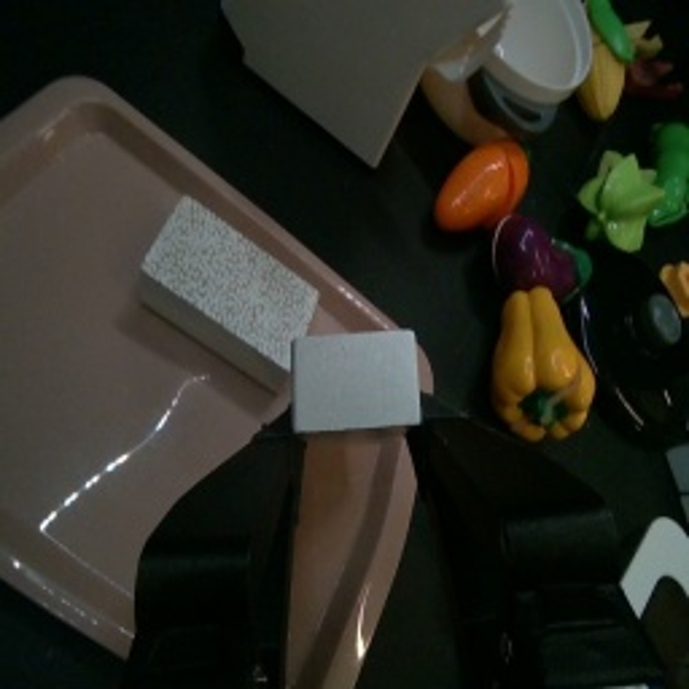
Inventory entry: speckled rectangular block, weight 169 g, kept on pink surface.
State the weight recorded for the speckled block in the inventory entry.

169 g

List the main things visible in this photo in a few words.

Tray, blocks, toy vegetables, gripper

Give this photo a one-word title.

Gripping

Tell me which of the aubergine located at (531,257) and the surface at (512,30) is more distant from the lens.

surface at (512,30)

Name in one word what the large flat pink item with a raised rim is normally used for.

Carrying

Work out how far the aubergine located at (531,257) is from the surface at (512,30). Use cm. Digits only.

14.2

